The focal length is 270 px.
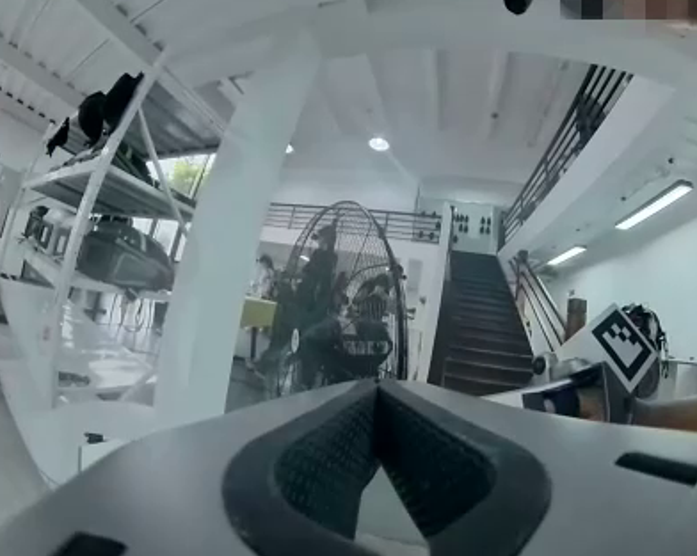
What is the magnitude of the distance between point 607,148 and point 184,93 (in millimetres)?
3062

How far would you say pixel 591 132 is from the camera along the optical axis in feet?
6.436

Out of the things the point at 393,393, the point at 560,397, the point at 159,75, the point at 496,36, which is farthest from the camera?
the point at 496,36

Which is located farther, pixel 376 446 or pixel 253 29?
pixel 253 29

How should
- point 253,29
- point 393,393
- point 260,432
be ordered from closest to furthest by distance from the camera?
point 260,432, point 393,393, point 253,29

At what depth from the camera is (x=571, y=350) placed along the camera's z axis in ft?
0.608

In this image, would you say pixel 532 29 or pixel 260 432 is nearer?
pixel 260 432

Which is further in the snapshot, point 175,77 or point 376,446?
point 175,77

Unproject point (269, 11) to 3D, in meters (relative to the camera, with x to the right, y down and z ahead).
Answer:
(-0.586, -1.775, 1.268)

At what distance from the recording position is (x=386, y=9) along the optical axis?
102.1 cm

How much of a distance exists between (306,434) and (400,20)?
1716mm

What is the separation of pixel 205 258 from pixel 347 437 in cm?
112.7

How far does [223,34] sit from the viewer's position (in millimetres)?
1477

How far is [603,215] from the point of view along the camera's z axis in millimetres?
2370

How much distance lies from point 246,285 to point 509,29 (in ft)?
6.017

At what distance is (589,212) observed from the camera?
2.385 metres

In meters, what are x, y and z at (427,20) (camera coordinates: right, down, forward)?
(0.391, -1.336, 0.978)

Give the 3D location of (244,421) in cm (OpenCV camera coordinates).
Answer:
(-3.3, 4.6, 7.9)

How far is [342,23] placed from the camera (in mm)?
1118

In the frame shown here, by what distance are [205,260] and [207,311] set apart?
0.208 metres

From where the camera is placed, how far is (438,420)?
0.076m

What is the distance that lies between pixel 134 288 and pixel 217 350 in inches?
16.95

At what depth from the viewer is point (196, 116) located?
1059 millimetres
